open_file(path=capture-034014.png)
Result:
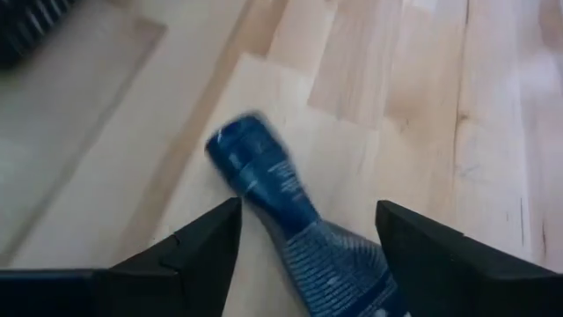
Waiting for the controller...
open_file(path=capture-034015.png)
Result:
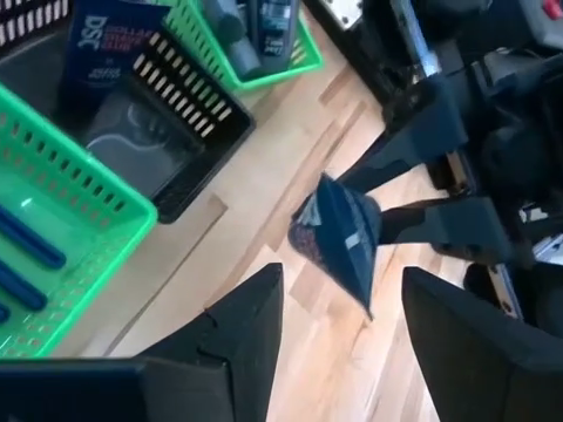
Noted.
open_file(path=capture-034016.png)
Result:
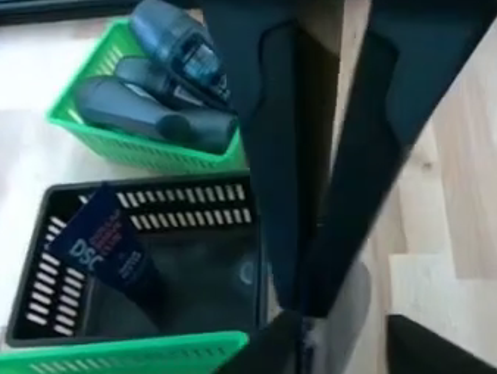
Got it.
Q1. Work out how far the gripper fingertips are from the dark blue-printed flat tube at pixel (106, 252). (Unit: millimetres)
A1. Close to 207 mm.

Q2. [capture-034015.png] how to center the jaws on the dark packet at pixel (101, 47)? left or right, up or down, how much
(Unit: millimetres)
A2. 125 mm left and 71 mm up in the tool frame.

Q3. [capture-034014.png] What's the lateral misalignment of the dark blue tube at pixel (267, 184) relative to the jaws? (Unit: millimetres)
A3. 16 mm left to line up with the dark blue tube at pixel (267, 184).

